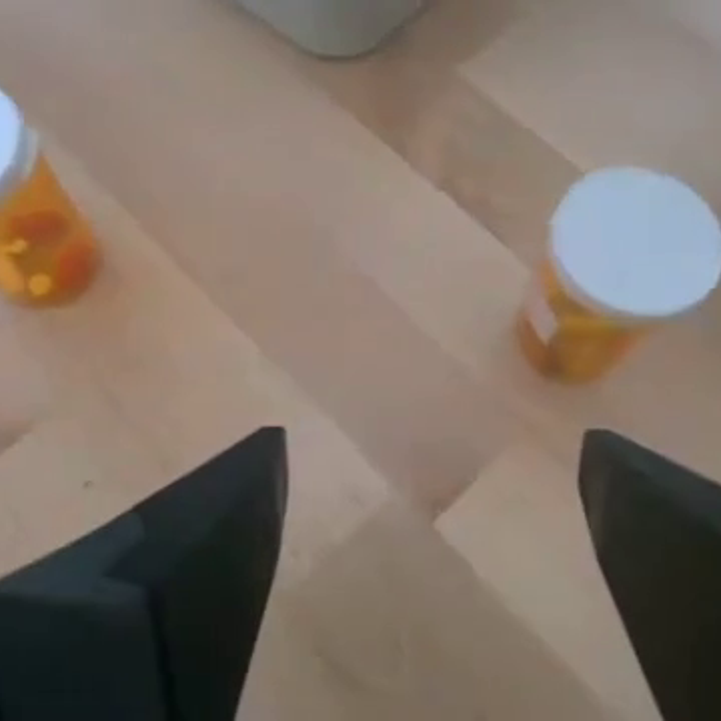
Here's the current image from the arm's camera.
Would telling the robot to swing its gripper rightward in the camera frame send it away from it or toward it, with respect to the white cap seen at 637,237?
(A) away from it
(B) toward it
B
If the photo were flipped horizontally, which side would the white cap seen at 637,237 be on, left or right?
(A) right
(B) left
B
